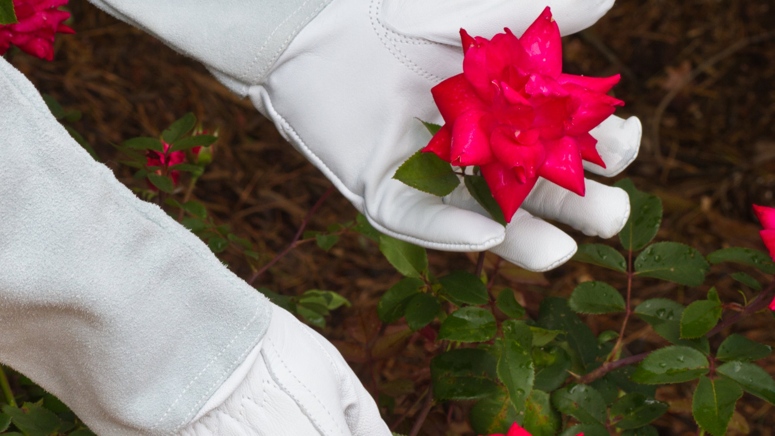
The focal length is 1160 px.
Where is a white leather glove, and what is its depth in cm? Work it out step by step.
Pixel: (390, 96)
Endpoints: (298, 37), (627, 208)
Size in pixels = √((627 - 298)² + (208 - 37)²) = 371 px
True size ≈ 19.1 cm
Depth = focal length · true size / size in pixels = 1160 · 19.1 / 371 = 59.7 cm
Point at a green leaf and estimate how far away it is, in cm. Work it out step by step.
Pixel: (516, 361)
Endpoints: (512, 320), (519, 407)
Size in pixels = √((519 - 512)² + (407 - 320)²) = 87 px
True size ≈ 4.0 cm
Depth = focal length · true size / size in pixels = 1160 · 4.0 / 87 = 53.3 cm
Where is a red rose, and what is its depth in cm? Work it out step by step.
Pixel: (520, 114)
Endpoints: (465, 32), (579, 195)
Size in pixels = √((579 - 465)² + (195 - 32)²) = 199 px
True size ≈ 8.3 cm
Depth = focal length · true size / size in pixels = 1160 · 8.3 / 199 = 48.4 cm
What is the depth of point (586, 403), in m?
0.584
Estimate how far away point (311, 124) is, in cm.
61.7
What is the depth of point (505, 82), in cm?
48.1
